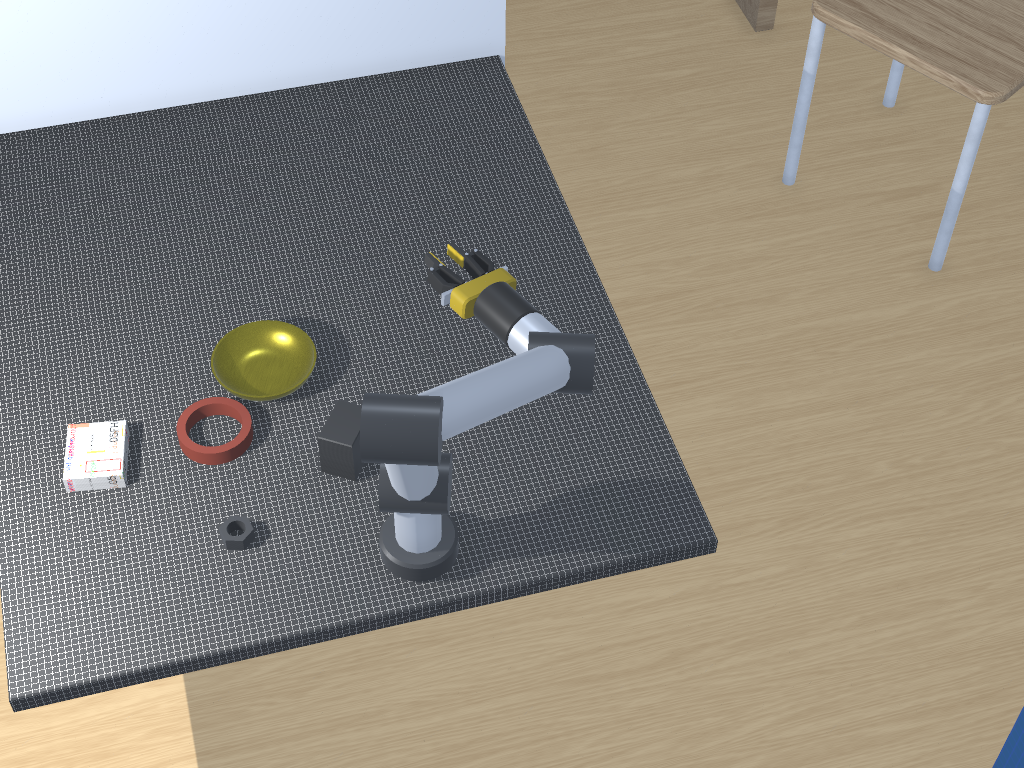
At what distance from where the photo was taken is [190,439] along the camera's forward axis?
2079 millimetres

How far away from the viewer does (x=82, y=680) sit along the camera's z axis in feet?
6.108

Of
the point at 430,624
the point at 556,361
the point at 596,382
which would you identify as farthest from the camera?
the point at 430,624

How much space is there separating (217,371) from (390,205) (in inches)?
17.04

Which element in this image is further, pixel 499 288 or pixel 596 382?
pixel 596 382

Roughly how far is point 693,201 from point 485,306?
1.471 metres

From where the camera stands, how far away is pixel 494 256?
2.355 metres

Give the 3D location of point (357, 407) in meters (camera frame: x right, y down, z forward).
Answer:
(-0.203, 0.031, 2.055)

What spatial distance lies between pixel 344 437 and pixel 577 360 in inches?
13.01

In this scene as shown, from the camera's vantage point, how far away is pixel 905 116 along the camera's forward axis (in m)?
3.572

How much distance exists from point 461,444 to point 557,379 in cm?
26.6

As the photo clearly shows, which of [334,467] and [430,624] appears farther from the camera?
[430,624]

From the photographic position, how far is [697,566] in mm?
2735

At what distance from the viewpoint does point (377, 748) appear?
8.177ft

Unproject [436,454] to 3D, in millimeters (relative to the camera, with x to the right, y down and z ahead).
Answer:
(-79, 74, 1643)

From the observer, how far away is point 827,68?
3.687m

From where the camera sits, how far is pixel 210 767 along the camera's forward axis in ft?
8.091
